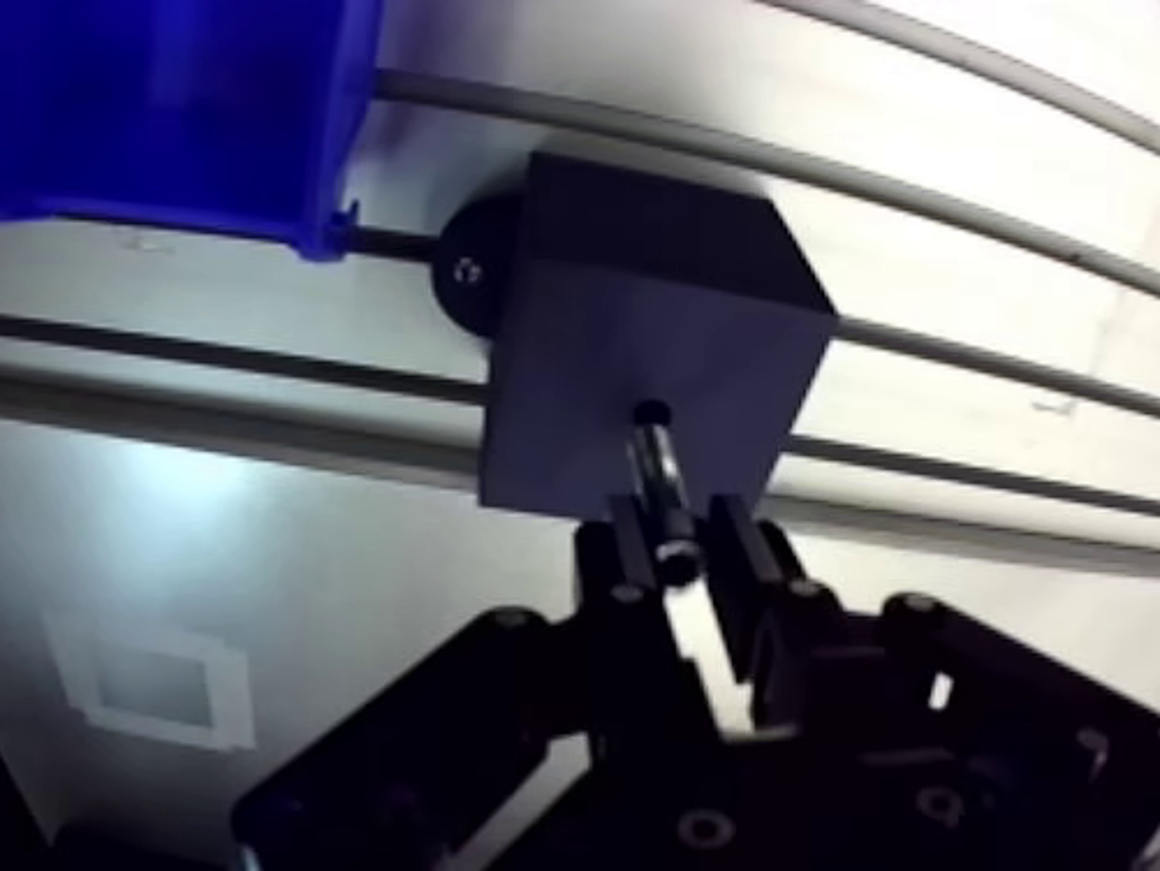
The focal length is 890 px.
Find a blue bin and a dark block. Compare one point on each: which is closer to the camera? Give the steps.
Blue bin: pixel (165, 112), depth ≈ 23.0 cm
Dark block: pixel (667, 306), depth ≈ 19.8 cm
Depths: 19.8 < 23.0
Closer to the camera: dark block
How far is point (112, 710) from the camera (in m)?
0.402
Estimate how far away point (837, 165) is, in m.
0.251
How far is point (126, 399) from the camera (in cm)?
29.8
